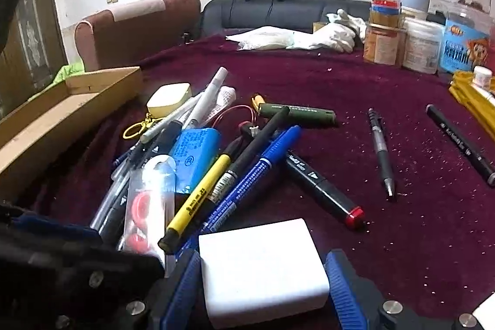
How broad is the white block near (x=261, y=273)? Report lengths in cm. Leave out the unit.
5.4
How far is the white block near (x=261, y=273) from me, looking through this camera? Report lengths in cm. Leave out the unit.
11.6
